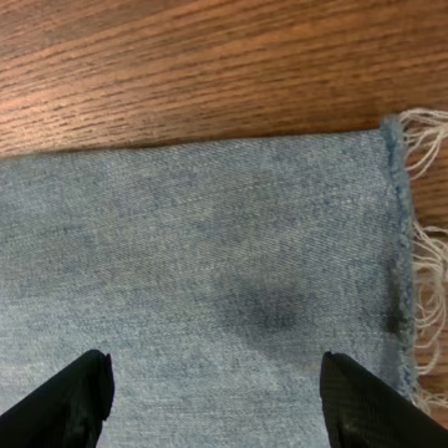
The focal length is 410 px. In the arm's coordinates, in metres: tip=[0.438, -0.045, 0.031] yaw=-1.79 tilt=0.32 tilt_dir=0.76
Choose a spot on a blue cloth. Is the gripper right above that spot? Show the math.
Blue cloth: pixel (204, 259)
Going straight down, the gripper lands at: (244, 310)
Gap right in the picture ~ -0.012 m
Gap up in the picture ~ 0.015 m
Picture right, in the arm's axes = (cos(yaw), sin(yaw)) = (cos(-1.79), sin(-1.79)) = (-0.217, -0.976)
Picture up, in the arm's axes = (-sin(yaw), cos(yaw)) = (0.976, -0.217)
Move = gap right * picture right + gap up * picture up = -0.012 * (-0.217, -0.976) + 0.015 * (0.976, -0.217) = (0.017, 0.008) m
Goal = tip + move = (0.438, -0.045) + (0.017, 0.008) = (0.455, -0.037) m
Distance to move = sqrt(0.017**2 + 0.008**2) = 0.019 m
Lined up (within 0.02 m)? 0.019 < 0.02, so yes
